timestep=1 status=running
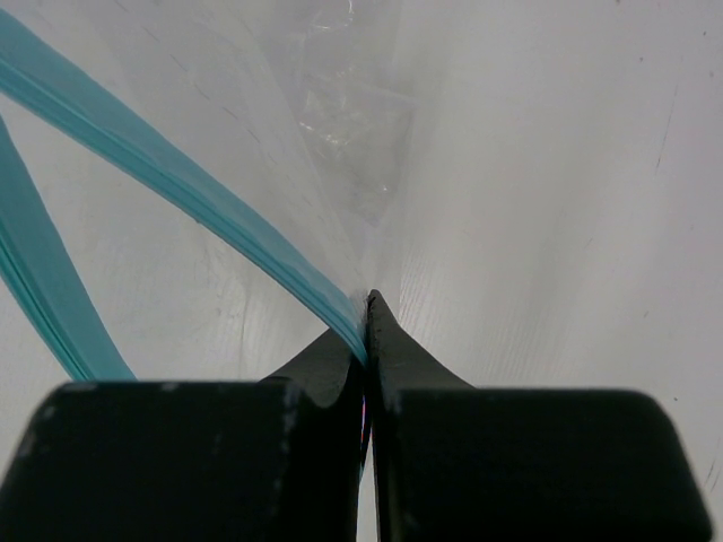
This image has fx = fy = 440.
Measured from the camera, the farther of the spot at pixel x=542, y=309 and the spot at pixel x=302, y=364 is the spot at pixel x=542, y=309.
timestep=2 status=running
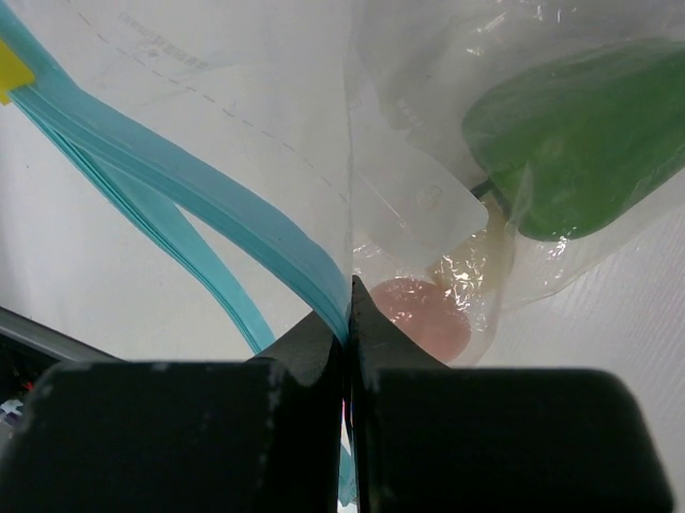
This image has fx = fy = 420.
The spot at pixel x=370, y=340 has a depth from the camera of 0.088 meters.
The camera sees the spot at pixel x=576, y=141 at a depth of 0.194 meters.
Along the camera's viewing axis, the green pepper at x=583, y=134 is 0.192 meters out.
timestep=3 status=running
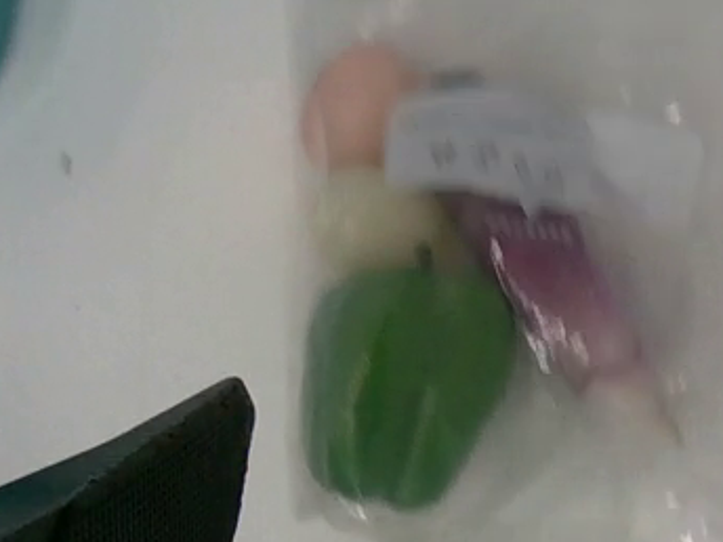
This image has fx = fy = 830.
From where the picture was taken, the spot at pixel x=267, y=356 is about 0.373 meters away.
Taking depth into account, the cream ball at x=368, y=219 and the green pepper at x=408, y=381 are 0.077 meters apart.
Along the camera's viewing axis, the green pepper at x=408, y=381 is 0.291 meters out.
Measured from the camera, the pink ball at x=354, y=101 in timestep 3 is 0.365 meters away.
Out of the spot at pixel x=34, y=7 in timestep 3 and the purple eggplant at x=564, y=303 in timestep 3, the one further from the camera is the spot at pixel x=34, y=7 in timestep 3.
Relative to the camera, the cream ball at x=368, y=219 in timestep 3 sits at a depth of 0.339 meters.
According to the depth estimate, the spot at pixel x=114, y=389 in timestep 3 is 0.402 meters from the camera.
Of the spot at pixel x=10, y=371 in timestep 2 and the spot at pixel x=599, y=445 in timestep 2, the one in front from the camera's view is the spot at pixel x=599, y=445 in timestep 2.
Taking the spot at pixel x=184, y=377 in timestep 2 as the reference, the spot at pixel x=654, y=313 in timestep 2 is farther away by 0.203 meters.
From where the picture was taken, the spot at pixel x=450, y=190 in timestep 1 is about 0.355 meters away.
